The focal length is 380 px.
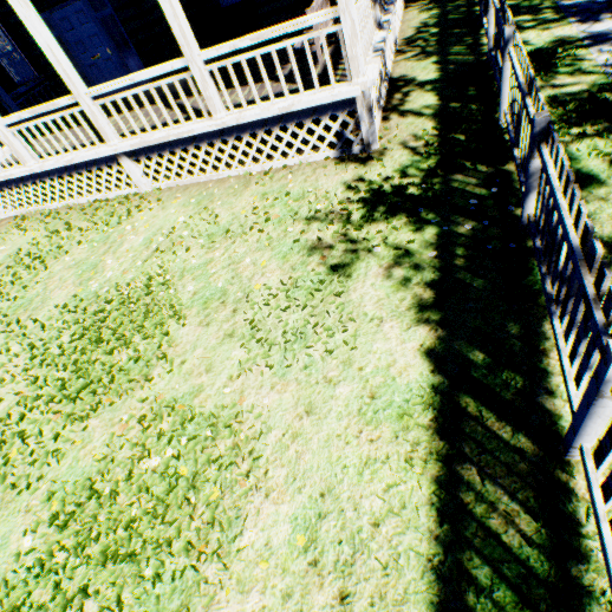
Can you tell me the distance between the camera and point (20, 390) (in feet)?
16.7

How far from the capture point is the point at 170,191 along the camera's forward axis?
26.0 ft

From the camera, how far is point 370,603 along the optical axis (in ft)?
8.31

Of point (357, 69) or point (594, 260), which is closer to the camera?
point (594, 260)

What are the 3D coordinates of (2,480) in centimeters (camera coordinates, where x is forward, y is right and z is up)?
(411, -333, -192)

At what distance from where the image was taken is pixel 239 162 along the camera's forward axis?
7.86 meters

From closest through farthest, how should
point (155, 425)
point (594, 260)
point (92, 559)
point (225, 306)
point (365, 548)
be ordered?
point (594, 260) < point (365, 548) < point (92, 559) < point (155, 425) < point (225, 306)

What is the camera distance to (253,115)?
6312 mm

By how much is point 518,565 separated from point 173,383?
3557 millimetres

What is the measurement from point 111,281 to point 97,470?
3.37 m

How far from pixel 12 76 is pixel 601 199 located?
54.0ft

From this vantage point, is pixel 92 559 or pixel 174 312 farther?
pixel 174 312

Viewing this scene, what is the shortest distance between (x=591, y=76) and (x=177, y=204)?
733cm

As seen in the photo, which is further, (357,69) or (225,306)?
(357,69)

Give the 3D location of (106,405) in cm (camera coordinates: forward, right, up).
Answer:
(443, -235, -118)

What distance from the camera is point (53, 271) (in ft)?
23.4

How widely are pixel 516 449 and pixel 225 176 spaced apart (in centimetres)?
681

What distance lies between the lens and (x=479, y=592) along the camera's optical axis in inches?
95.0

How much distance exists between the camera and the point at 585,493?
2.59 m

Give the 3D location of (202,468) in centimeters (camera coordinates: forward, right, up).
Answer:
(354, -97, -153)

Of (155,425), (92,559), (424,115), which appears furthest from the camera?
(424,115)

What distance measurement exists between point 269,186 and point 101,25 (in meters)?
7.21

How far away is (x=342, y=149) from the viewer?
6673mm
